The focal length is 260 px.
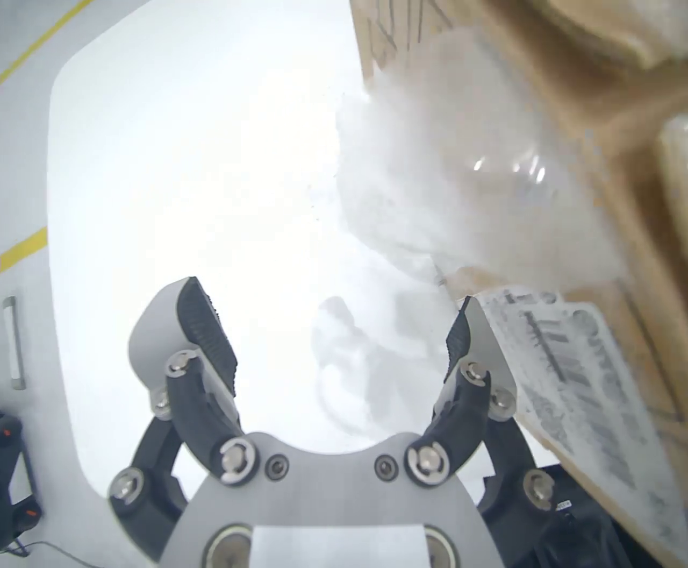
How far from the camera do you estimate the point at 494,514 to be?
61 mm

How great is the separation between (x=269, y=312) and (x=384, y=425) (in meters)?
0.132

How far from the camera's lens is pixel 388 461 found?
0.060 m

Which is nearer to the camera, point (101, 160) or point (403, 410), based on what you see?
point (403, 410)

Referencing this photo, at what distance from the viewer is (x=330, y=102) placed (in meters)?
0.224

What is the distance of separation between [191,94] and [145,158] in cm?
8.4

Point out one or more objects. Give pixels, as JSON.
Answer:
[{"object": "white label", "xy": [568, 365]}]

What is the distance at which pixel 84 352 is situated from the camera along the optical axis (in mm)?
272

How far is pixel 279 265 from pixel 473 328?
16.6cm

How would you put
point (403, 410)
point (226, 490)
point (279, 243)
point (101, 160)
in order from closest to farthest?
point (226, 490) < point (403, 410) < point (279, 243) < point (101, 160)

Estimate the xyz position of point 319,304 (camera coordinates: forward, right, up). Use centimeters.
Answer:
(21.7, -1.3, -1.5)

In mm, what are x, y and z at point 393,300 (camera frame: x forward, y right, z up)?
(203, 47, -11)

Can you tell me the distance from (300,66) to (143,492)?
31.3cm

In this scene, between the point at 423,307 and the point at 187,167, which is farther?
the point at 187,167

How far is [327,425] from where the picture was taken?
0.687 feet

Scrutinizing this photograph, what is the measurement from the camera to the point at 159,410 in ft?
0.262

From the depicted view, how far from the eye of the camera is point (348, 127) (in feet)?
0.720

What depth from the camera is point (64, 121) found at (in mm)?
307
